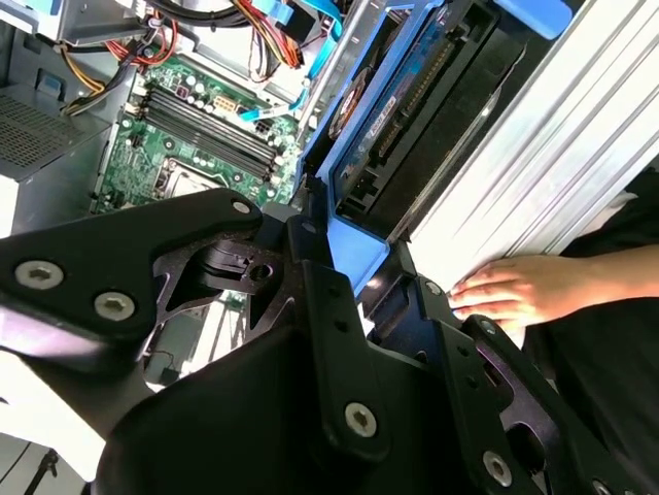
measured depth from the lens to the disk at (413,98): 12 cm
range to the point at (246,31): 37 cm
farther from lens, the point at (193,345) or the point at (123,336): The point at (193,345)
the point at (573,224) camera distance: 49 cm
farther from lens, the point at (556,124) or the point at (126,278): The point at (556,124)
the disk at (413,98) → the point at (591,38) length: 39 cm
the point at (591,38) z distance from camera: 39 cm
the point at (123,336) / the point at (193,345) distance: 41 cm
